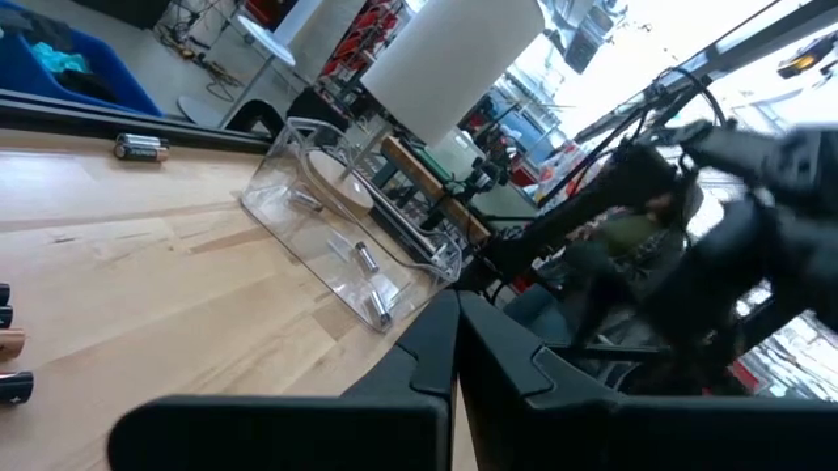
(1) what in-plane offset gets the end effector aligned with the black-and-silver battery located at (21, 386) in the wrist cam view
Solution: Left: 19.4 cm and down: 7.4 cm.
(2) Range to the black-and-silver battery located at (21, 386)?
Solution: 19.2 cm.
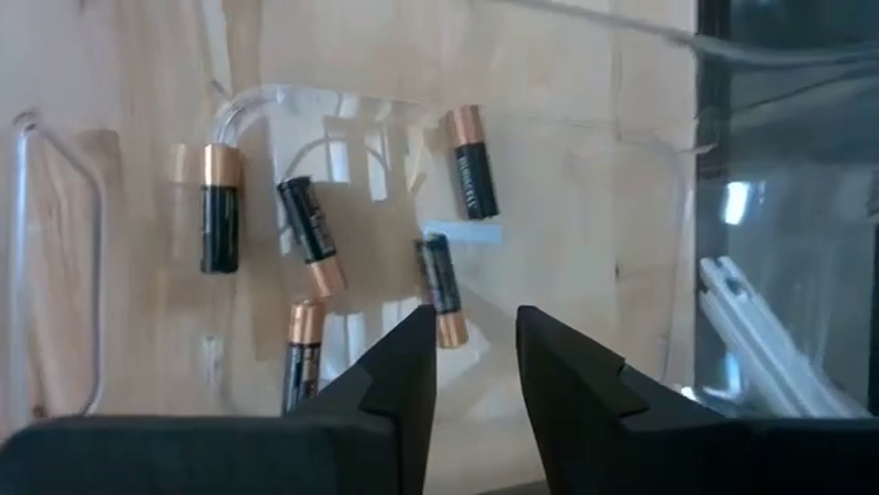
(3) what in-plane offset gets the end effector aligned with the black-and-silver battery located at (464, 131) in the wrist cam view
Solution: Left: 0.0 cm and up: 3.7 cm.
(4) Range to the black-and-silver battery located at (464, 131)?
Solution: 20.7 cm.
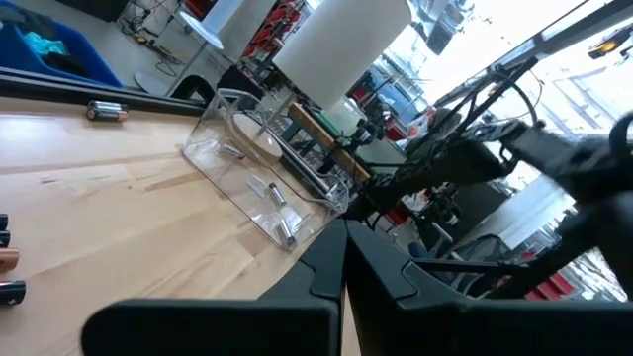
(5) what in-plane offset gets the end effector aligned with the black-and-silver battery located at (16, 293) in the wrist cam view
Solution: Left: 19.3 cm and down: 7.4 cm.
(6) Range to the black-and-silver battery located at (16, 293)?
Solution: 19.2 cm.
